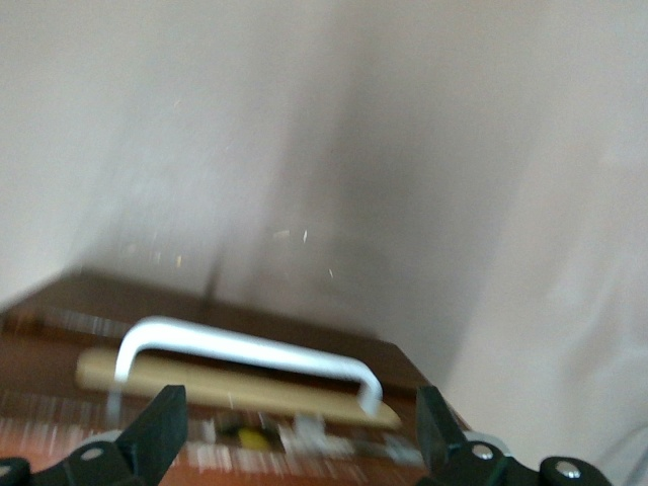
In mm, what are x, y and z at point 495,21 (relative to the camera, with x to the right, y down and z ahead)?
(173, -231, 399)

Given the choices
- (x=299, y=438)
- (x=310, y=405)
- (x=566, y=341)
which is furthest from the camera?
(x=566, y=341)

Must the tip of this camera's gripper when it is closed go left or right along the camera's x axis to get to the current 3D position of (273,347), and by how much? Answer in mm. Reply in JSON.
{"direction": "left", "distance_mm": 28}

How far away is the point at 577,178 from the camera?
45.5 cm

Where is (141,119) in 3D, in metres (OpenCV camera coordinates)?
(-0.165, -0.113, 0.347)

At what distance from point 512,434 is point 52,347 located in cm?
52.4

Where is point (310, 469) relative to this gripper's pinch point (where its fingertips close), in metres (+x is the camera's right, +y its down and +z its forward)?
(0.001, 0.057, 0.046)

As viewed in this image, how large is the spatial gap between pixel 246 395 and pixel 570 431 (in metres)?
0.501

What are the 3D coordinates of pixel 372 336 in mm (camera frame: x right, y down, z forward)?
(50, 99, 437)

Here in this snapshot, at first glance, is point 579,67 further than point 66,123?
Yes

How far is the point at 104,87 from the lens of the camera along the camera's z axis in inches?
13.24

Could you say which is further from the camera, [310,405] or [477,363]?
[477,363]

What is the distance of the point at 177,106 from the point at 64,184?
0.398 feet

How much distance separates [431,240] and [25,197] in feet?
1.282

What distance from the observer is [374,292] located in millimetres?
428

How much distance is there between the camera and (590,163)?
0.455 meters

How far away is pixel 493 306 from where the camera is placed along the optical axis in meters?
0.464

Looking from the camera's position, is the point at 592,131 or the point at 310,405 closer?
the point at 310,405

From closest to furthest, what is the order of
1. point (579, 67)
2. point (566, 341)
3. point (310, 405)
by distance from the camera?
point (310, 405), point (579, 67), point (566, 341)

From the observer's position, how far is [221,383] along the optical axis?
0.808ft

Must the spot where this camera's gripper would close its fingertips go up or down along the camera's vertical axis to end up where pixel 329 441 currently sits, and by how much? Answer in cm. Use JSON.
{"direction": "down", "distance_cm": 5.1}

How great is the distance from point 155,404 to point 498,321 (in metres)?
0.429

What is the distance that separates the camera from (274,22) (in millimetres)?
355

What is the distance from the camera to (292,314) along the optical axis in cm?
41.2

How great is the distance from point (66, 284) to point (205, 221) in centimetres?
12.5

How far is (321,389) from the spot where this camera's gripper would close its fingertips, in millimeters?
116

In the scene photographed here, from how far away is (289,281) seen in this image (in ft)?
1.329
